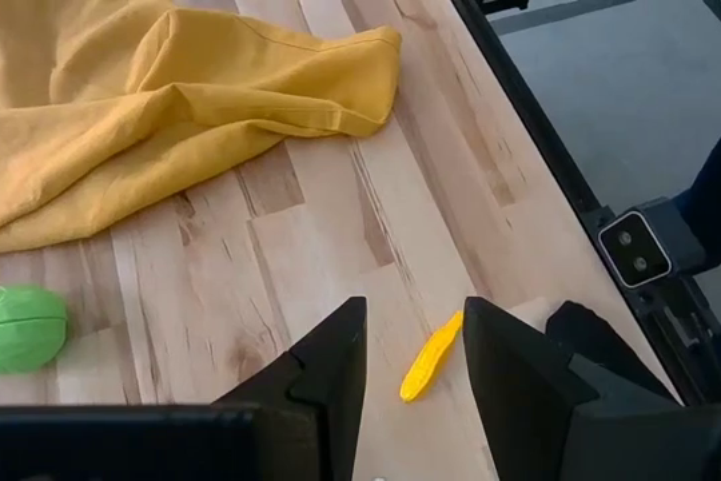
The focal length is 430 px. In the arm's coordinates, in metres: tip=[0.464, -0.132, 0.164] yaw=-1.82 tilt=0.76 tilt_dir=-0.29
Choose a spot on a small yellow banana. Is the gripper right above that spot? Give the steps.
Small yellow banana: pixel (429, 360)
Going straight down, the gripper lands at: (391, 386)
Error right in the image ≈ 0.022 m
Error up in the image ≈ 0.014 m
Image right, in the arm's axes = (cos(yaw), sin(yaw)) = (cos(-1.82), sin(-1.82)) = (-0.247, -0.969)
Image up, in the arm's axes = (-sin(yaw), cos(yaw)) = (0.969, -0.247)
Move = error right × image right + error up × image up = 0.022 × (-0.247, -0.969) + 0.014 × (0.969, -0.247) = (0.008, -0.025) m
Target = tip + move = (0.464, -0.132) + (0.008, -0.025) = (0.472, -0.157) m
Length of the move = √(0.008² + (-0.025)²) = 0.026 m
Lined up (within 0.02 m)? 0.026 ≥ 0.02, so no
